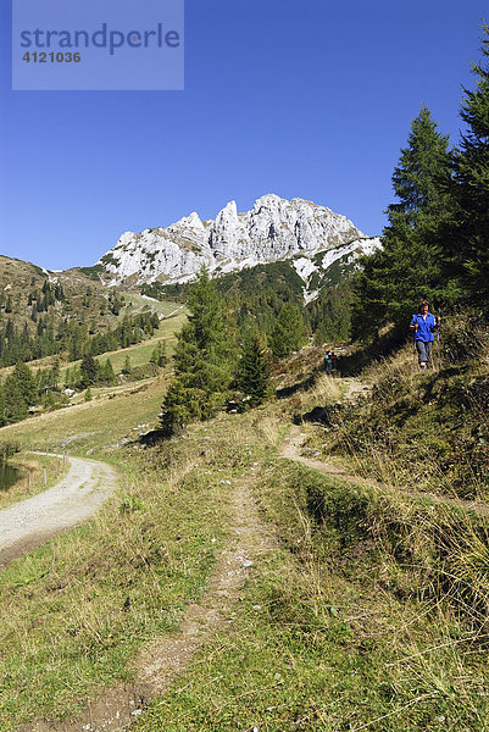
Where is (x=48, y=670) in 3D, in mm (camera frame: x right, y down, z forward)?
(-2767, 4288, 5406)

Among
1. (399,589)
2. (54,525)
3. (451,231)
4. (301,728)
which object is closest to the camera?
(301,728)

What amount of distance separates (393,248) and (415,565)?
991 inches

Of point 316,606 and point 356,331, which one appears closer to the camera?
point 316,606

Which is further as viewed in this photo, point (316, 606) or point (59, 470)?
point (59, 470)

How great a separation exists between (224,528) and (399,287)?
2019cm

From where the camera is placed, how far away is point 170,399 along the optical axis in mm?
34812

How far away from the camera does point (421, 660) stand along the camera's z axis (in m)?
3.78

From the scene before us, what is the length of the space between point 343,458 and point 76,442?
5129 cm

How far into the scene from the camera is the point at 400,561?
5.41 metres

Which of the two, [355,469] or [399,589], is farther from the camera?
[355,469]

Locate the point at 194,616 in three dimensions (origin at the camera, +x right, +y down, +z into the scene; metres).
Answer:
(-0.76, 3.83, 5.87)

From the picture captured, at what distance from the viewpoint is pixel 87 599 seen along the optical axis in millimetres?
7602

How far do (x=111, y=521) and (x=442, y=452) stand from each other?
10.5 m

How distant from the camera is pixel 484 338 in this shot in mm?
11070

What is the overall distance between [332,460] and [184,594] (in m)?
5.55

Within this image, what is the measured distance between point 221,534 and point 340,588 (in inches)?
136

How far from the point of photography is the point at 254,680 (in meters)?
4.21

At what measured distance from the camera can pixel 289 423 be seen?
17781mm

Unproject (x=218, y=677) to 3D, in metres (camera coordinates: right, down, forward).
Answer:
(-0.29, 3.52, 4.34)

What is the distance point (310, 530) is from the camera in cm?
730

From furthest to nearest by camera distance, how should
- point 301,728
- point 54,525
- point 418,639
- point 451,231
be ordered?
point 54,525 → point 451,231 → point 418,639 → point 301,728

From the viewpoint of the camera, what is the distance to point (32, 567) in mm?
14195
